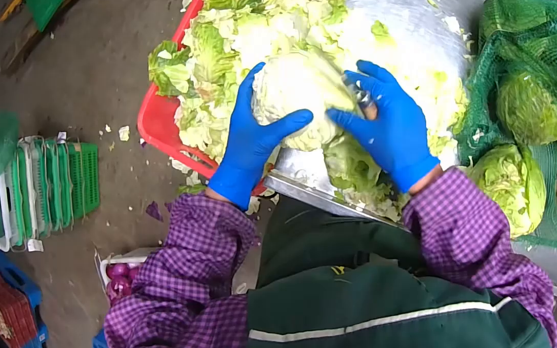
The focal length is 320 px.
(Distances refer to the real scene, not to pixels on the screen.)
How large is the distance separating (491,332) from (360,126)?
24.6 cm

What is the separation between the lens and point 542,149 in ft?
1.436

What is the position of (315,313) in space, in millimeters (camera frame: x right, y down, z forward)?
(24, 98, 203)

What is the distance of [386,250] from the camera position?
0.353 meters

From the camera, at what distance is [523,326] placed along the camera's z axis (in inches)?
6.30

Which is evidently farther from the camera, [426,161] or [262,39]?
[262,39]

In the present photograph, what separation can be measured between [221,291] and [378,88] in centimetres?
34.1

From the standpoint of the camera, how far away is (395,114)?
1.020 feet

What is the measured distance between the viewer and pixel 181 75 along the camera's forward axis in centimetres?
78.7

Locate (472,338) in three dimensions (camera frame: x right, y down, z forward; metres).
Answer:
(0.129, 0.114, 0.163)

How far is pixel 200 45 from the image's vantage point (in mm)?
708

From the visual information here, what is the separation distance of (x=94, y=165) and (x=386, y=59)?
1.611 metres

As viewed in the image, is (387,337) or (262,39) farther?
(262,39)

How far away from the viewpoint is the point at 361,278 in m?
0.229

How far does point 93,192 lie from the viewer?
5.010 ft

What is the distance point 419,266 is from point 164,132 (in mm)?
766

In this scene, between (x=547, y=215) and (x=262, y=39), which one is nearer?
(x=547, y=215)

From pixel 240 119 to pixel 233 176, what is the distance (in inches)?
2.96

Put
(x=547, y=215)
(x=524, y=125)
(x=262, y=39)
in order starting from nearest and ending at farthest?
(x=524, y=125) → (x=547, y=215) → (x=262, y=39)

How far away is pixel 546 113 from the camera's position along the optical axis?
34.5 cm

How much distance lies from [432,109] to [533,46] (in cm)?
19.9

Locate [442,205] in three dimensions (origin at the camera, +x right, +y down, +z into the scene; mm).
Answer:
(168, 32, 291)

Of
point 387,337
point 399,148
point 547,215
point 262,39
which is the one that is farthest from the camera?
point 262,39
